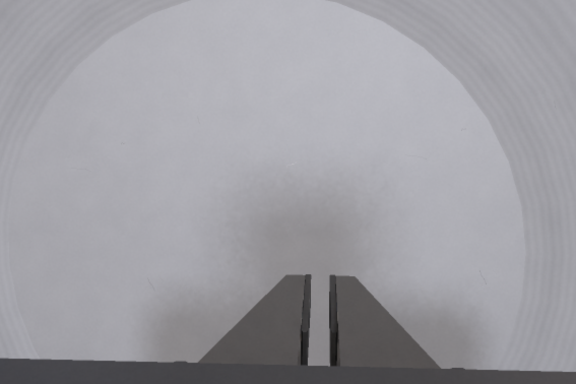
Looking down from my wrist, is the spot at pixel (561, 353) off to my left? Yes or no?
no
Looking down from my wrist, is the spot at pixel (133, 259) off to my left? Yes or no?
yes
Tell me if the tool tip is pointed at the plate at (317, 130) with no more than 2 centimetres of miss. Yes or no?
no
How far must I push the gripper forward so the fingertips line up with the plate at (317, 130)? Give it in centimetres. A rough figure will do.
About 3 centimetres along the axis.
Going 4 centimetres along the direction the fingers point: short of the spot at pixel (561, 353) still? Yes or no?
no
